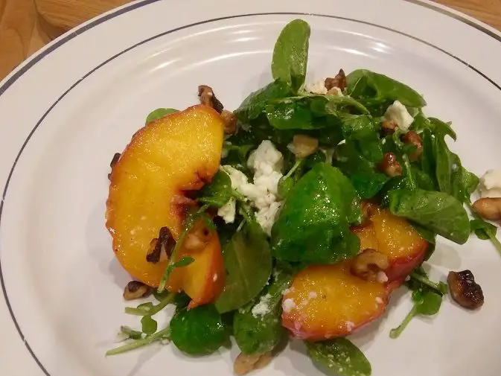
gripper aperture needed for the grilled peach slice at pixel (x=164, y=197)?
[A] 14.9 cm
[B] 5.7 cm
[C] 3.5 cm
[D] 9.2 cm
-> [C] 3.5 cm
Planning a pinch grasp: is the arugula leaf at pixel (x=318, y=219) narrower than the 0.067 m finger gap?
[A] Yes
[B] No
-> [A] Yes
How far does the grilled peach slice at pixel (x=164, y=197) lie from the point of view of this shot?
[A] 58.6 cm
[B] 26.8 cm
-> [B] 26.8 cm
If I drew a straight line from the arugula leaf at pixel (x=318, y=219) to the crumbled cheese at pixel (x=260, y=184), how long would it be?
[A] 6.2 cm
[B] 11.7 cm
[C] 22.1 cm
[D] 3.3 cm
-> [D] 3.3 cm
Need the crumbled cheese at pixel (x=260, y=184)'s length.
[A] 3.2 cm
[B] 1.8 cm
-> [A] 3.2 cm
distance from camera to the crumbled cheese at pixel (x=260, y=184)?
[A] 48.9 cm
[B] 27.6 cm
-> [B] 27.6 cm
